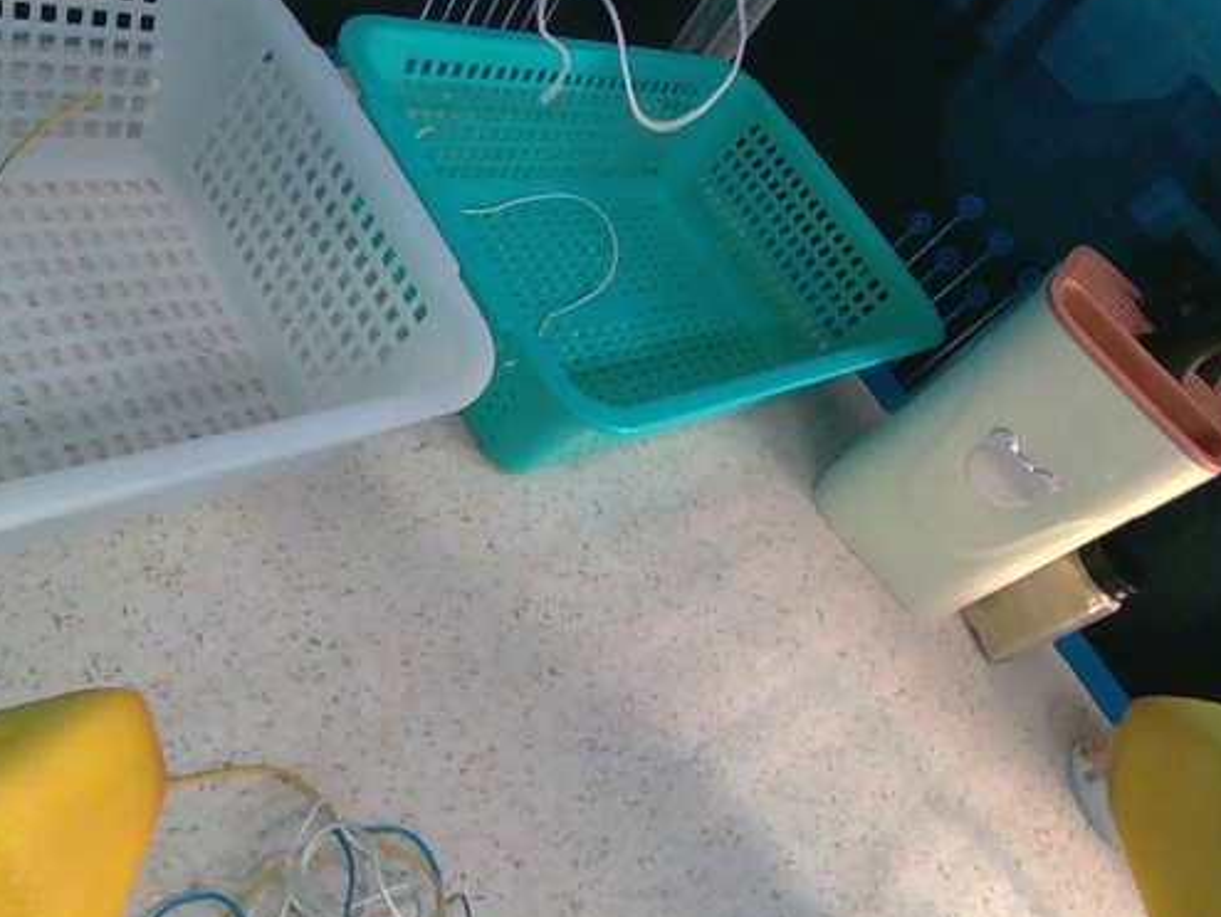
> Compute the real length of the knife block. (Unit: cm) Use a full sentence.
The overall length of the knife block works out to 20 cm.
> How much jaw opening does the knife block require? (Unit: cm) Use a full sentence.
The knife block measures 12 cm across.
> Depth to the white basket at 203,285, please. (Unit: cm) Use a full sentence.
From where the picture was taken, the white basket at 203,285 is about 46 cm away.
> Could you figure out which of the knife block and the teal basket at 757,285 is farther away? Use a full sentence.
In terms of distance to the camera, between the knife block and the teal basket at 757,285 the larger belongs to the teal basket.
